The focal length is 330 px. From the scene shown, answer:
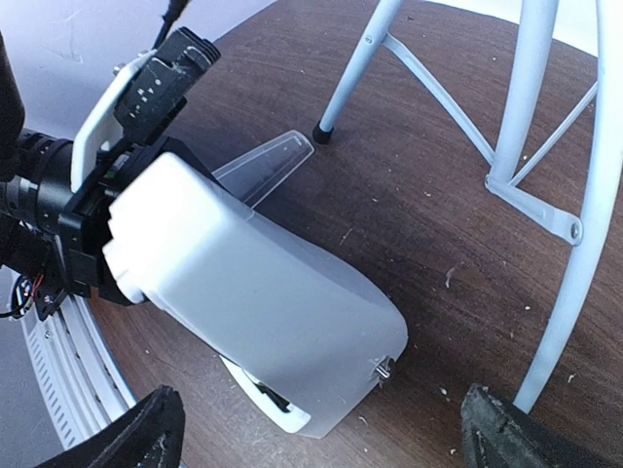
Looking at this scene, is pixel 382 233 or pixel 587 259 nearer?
pixel 587 259

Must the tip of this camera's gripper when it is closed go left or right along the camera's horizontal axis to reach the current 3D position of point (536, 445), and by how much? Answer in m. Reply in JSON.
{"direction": "right", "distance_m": 0.047}

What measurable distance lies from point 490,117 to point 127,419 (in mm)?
382

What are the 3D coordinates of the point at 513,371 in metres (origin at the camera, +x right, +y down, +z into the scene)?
(0.143, 0.101, 0.196)

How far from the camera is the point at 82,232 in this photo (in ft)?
0.413

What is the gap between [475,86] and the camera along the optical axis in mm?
338

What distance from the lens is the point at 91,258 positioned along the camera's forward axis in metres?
0.135

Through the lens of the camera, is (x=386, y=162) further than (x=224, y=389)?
Yes

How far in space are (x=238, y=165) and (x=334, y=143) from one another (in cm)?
10.9

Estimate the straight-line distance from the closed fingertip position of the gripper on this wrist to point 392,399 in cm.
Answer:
14.5

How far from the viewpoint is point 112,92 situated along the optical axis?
116 mm

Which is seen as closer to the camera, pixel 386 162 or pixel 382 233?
pixel 382 233

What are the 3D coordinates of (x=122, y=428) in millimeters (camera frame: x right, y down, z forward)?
(-49, 50, 64)

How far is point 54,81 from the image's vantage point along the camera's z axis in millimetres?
417

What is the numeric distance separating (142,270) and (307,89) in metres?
0.386

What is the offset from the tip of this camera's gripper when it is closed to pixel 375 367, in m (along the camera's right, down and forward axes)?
(0.031, 0.021, 0.081)

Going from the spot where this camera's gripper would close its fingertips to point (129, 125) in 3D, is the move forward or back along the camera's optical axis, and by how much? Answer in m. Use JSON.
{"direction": "forward", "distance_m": 0.034}

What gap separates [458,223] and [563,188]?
11.8 cm

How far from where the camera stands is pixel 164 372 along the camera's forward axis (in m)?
0.259

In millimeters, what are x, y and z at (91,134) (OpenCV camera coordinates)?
(-105, -46, 125)

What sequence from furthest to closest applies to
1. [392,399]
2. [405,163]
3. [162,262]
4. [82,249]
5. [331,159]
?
[331,159] > [405,163] > [392,399] > [82,249] > [162,262]

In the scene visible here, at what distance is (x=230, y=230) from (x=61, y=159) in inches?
5.93

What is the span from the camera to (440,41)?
1.308ft

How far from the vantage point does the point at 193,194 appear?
0.240ft

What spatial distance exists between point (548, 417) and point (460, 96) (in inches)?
13.12

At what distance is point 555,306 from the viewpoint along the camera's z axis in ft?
0.403

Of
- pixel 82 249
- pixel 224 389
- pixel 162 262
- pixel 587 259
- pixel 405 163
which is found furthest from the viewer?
pixel 405 163
